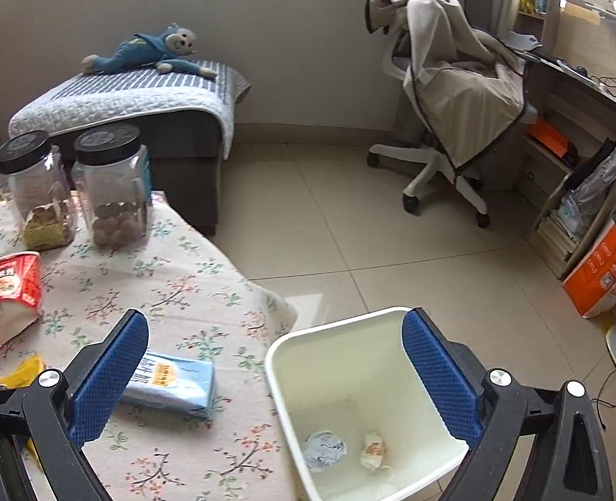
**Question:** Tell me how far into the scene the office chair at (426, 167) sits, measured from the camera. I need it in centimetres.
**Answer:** about 109.3cm

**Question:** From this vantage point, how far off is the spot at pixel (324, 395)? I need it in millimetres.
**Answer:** about 475mm

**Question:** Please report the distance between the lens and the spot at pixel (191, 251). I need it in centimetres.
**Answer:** about 43.5cm

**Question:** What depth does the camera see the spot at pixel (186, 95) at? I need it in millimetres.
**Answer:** about 554mm

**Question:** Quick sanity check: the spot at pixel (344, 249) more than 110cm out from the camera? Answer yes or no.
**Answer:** no

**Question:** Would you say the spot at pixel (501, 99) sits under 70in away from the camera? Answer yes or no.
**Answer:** yes

